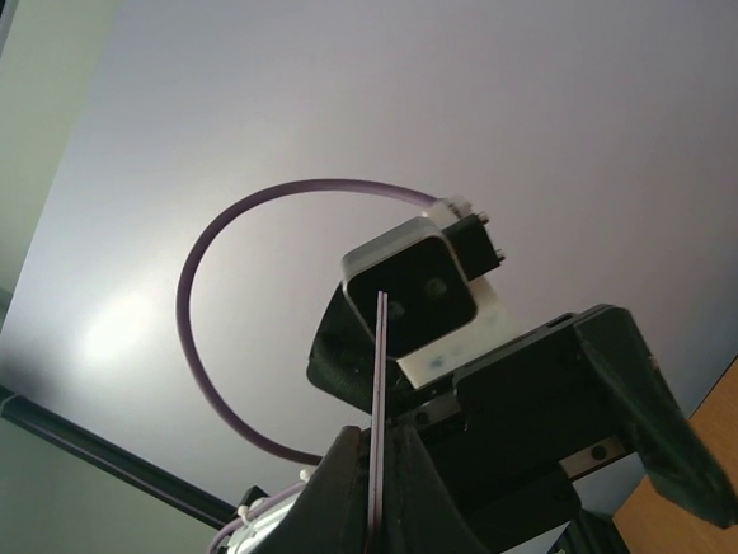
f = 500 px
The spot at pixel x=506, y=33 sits 24.3 inches from the camera.
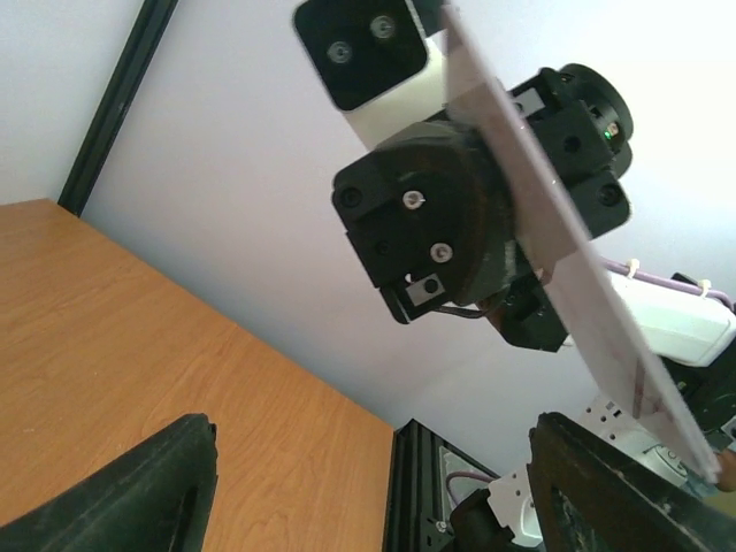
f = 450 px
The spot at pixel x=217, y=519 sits 18.2 inches from the camera.
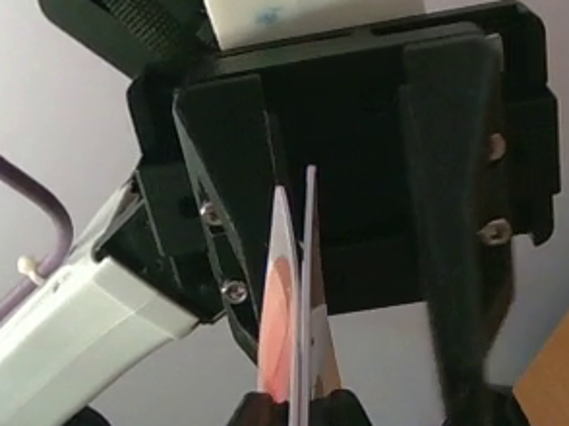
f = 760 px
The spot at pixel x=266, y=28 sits 7.0 inches from the camera.
